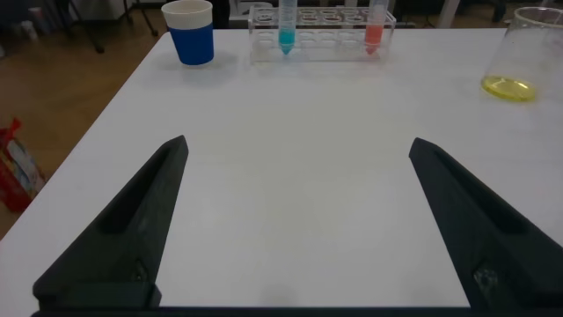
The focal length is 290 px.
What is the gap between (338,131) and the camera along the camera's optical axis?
360 mm

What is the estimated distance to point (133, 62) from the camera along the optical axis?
2130mm

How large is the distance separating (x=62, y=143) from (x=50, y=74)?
35.46 inches

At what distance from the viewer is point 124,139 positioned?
34.9 centimetres

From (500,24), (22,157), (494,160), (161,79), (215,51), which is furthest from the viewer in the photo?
(500,24)

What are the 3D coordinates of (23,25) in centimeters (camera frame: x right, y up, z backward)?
(-218.2, 114.0, -242.3)

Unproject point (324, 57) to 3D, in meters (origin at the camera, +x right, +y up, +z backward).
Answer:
(0.084, 0.178, -0.505)

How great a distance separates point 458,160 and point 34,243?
0.44 m

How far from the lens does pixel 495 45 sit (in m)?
0.55

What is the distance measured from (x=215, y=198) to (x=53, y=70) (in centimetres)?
244.3

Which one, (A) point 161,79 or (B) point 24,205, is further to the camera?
(B) point 24,205

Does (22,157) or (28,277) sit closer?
(28,277)

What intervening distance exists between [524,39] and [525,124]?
0.11 metres

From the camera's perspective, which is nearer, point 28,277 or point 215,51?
point 28,277

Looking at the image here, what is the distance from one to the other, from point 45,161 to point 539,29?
176.3 centimetres

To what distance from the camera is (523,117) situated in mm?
382

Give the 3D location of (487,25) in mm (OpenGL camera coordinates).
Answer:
(2010, 1262, -2677)

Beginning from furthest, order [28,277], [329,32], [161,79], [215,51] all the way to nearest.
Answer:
[329,32]
[215,51]
[161,79]
[28,277]

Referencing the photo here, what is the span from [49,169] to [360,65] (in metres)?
1.48

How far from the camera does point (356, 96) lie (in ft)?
1.38

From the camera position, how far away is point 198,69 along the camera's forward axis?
0.48 m

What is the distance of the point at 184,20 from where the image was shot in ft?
1.38

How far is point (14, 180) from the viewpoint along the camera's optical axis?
3.307 feet
